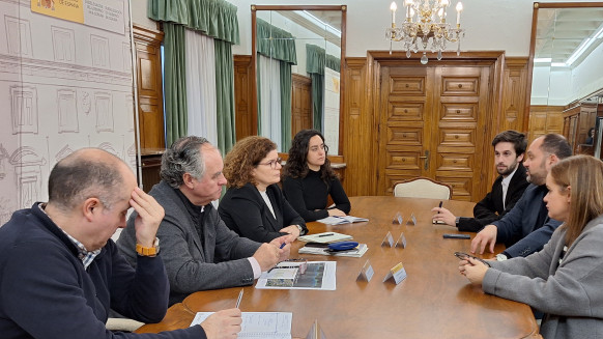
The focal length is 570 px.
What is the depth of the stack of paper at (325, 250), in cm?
271.1
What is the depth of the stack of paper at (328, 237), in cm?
300.8
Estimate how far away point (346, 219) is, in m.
3.760
